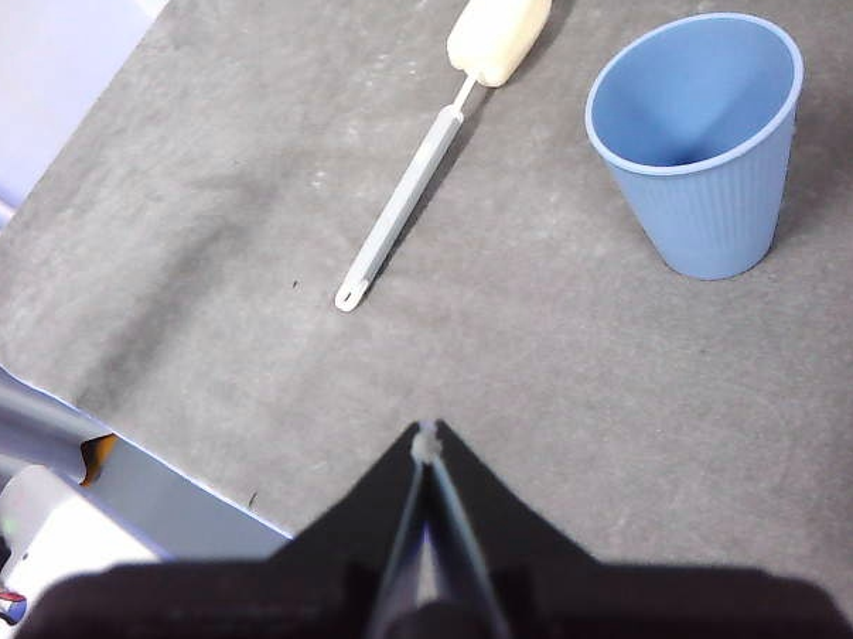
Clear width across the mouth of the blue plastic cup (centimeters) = 8 cm
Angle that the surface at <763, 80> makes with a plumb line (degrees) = 15°
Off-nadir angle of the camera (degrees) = 39°
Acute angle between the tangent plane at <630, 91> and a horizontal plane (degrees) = 80°
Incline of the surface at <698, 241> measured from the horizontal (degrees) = 84°
